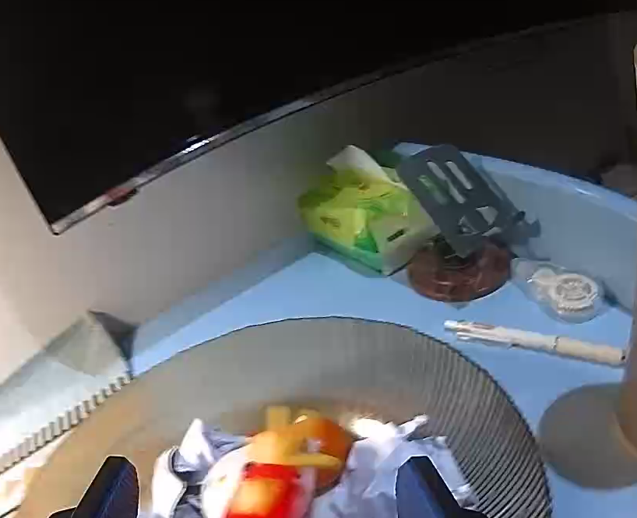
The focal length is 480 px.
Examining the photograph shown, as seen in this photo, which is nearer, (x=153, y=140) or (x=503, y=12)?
(x=153, y=140)

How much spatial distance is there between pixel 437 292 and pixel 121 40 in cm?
32.1

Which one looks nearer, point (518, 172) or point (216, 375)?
point (216, 375)

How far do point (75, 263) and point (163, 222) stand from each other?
0.335ft

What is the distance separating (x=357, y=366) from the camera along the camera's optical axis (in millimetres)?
282

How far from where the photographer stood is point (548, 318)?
0.332 metres

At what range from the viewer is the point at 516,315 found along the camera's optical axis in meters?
0.346

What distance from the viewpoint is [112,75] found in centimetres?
32.4

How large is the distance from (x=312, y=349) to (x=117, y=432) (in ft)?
0.445

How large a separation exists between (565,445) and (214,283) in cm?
39.3

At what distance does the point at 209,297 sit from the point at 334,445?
0.310m

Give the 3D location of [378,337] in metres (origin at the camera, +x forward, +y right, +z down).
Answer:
(0.275, 0.035, 0.045)

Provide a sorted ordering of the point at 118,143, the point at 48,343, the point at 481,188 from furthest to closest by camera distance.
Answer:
the point at 48,343 → the point at 481,188 → the point at 118,143

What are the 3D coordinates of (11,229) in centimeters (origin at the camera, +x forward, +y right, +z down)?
(40.3, -29.8, -4.0)

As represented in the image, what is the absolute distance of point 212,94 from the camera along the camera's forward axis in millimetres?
366

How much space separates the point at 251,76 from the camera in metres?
0.377

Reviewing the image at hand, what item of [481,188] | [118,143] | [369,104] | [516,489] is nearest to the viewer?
[516,489]

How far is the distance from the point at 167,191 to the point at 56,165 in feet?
0.512

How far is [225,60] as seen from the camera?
14.29 inches

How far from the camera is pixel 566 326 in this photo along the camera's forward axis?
31.8 centimetres

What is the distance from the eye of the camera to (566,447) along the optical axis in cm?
23.8

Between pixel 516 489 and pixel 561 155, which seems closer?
pixel 516 489

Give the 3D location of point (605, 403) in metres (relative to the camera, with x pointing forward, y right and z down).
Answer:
(0.253, 0.183, 0.081)
